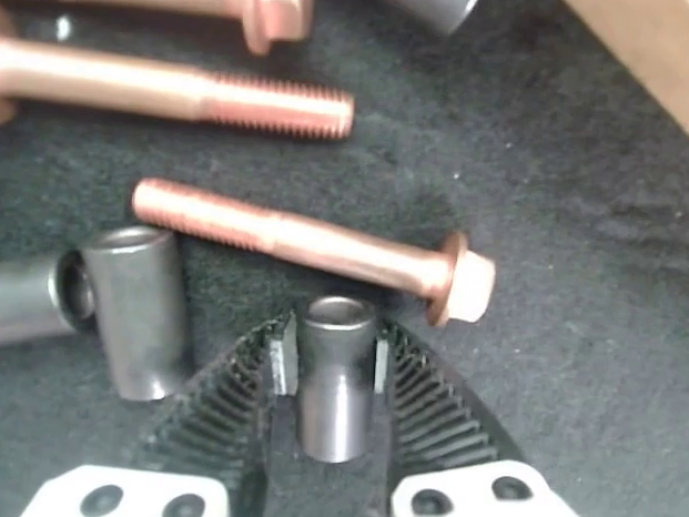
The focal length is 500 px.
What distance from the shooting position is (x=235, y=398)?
0.10 m

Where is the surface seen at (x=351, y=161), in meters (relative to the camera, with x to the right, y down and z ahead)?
(0.002, -0.025, 0.130)

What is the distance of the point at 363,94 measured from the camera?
0.12m

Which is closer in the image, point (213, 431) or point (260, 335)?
point (213, 431)

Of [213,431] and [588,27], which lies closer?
[213,431]

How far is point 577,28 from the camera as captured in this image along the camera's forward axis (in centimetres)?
11.9

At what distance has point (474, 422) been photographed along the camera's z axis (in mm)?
95

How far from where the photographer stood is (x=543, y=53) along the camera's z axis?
0.12 metres

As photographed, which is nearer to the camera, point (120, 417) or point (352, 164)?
point (352, 164)

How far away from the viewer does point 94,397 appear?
0.492ft

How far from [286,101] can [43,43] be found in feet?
0.19

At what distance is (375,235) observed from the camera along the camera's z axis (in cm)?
13.6

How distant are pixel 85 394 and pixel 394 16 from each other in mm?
136

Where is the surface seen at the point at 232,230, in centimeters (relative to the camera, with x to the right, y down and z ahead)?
(-2.8, -0.7, 12.6)

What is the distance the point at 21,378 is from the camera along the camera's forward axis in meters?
0.15

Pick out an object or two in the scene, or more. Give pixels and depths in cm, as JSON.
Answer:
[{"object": "copper bolt", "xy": [310, 246], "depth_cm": 12.5}, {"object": "dark metal sleeve", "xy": [336, 379], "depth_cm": 11.8}]

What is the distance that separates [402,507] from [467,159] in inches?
3.39

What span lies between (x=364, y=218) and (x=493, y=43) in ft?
0.17
